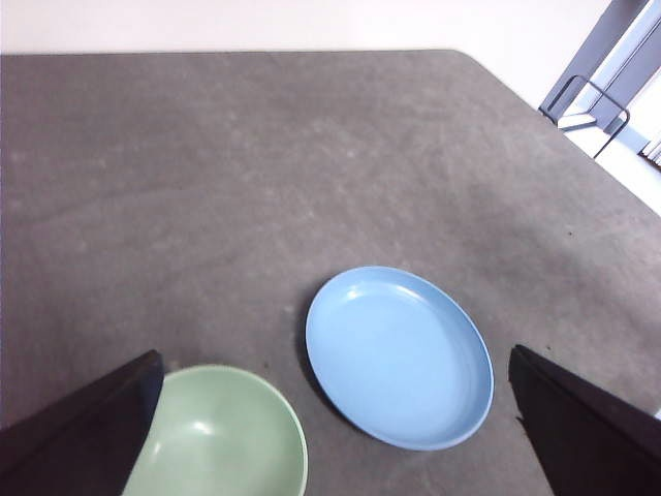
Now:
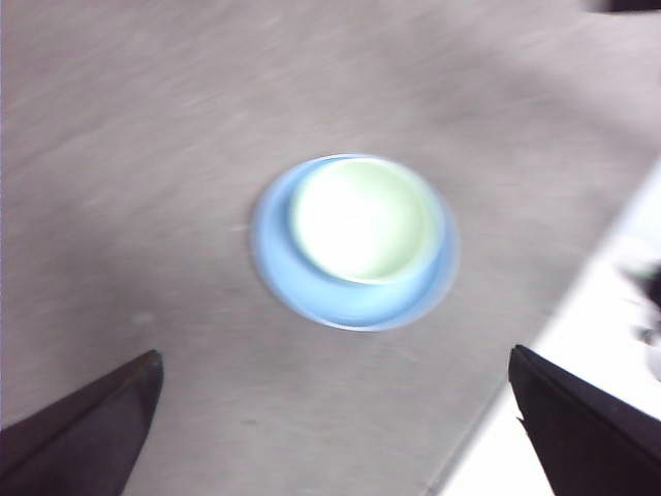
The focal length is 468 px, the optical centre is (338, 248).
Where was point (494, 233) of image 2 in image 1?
hidden
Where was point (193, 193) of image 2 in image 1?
[253, 267]
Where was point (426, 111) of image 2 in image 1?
[473, 259]
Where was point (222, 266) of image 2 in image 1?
[264, 340]
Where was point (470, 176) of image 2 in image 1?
[508, 327]
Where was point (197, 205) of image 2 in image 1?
[254, 278]
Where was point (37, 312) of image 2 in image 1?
[74, 332]
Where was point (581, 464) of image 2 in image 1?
on the gripper
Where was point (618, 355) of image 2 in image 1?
out of view
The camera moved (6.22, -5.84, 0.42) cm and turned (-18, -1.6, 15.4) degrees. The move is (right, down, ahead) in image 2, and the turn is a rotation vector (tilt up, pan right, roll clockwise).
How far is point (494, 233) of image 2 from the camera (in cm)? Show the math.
Match in image 1: hidden, so can't triangulate
Depth by eye ≈ 53.4 cm
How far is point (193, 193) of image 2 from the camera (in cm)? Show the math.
Match in image 1: (253, 267)
Lens distortion: small
Without the rotation = (253, 267) rotated by (18, 1.6, -15.4) degrees = (252, 140)
Parallax in x = 252 − 193 = 59 px
Pixels from centre = 252 − 338 = -86 px
Depth = (focal length × move right − pixels from centre × move ahead) ÷ parallax = (468 × 6.22 − (-86) × 0.42) ÷ 59 = (2910.96 − (-36.12)) ÷ 59 = 2947.08 ÷ 59 = 50.0 cm
